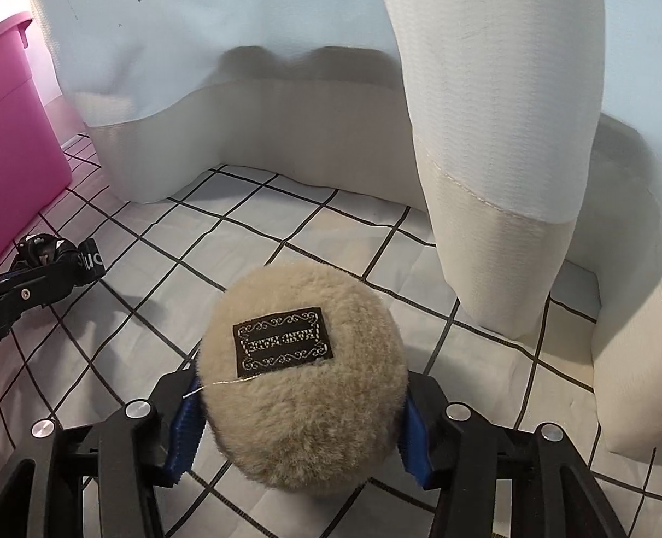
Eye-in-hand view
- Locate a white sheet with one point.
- (350,245)
